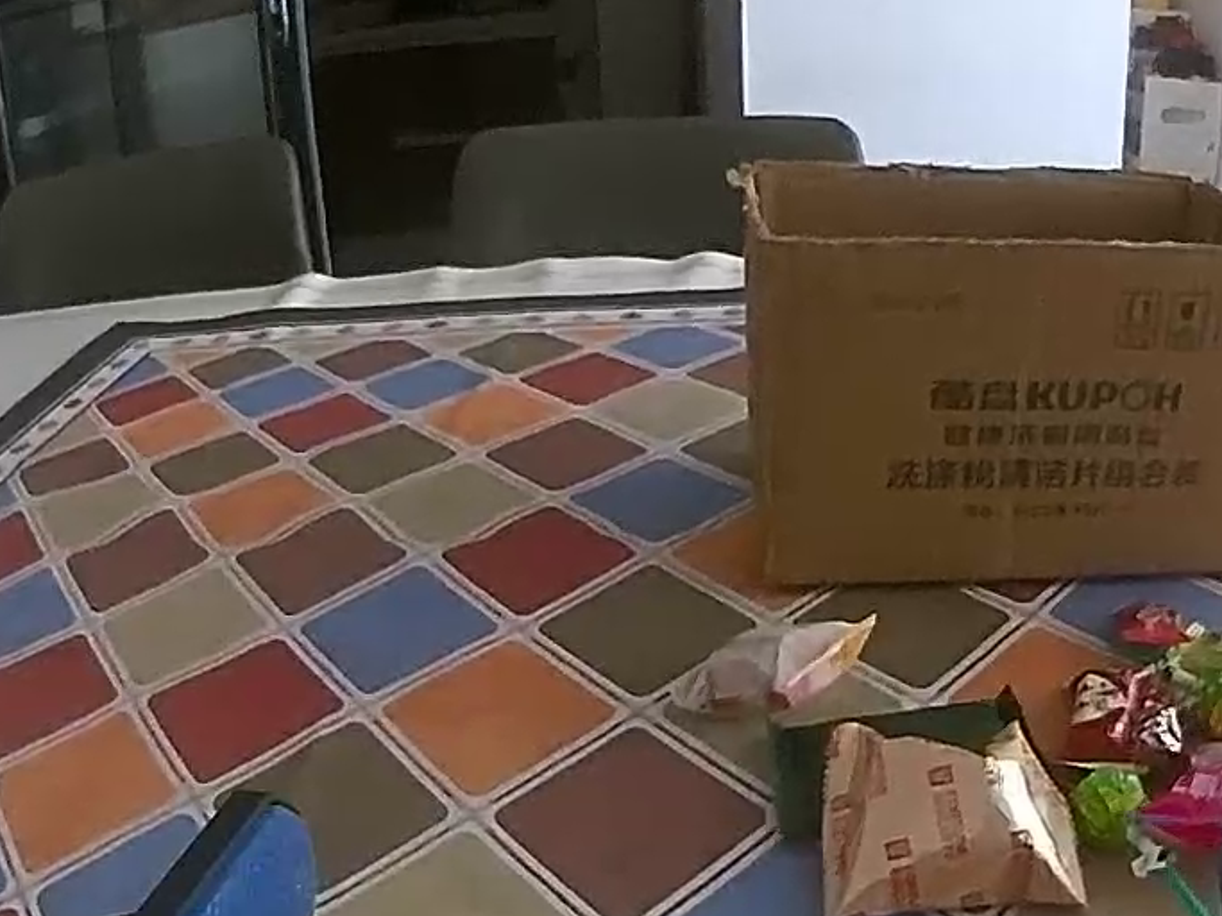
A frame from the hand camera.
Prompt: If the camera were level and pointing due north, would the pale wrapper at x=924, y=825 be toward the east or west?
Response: east

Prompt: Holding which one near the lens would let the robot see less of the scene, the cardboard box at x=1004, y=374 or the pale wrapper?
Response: the cardboard box

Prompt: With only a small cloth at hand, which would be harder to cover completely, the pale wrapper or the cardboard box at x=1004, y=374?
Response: the cardboard box

